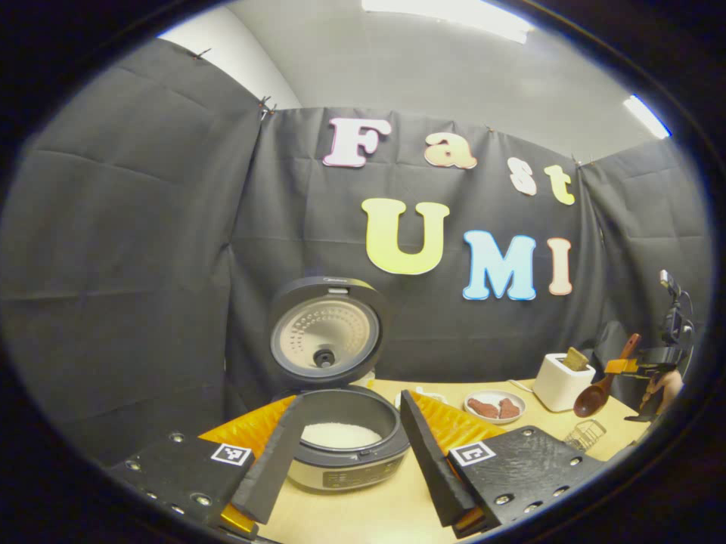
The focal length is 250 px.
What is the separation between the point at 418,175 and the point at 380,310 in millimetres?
799

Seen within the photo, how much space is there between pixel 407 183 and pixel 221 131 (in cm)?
87.9

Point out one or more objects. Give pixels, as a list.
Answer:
- open rice cooker (345, 446)

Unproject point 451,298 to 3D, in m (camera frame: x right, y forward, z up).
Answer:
(0.350, 0.900, -0.119)

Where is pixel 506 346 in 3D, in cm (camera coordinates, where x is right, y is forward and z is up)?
(61.2, 85.4, -35.6)

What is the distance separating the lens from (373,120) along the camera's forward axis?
40.52 inches

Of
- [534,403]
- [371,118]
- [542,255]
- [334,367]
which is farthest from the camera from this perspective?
[371,118]

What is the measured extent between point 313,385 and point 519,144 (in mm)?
1516

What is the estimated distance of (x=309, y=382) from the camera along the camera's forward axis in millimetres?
461

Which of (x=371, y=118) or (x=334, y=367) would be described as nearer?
(x=334, y=367)

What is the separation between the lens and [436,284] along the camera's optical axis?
35.82 inches

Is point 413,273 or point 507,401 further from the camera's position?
point 413,273

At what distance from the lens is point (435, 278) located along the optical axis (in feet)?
2.994

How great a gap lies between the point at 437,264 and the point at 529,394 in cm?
71.6

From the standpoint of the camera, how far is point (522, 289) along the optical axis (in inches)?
34.30

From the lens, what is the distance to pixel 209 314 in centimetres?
77.6

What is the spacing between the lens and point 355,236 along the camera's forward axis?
0.950 metres

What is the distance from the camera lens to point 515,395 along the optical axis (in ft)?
2.041
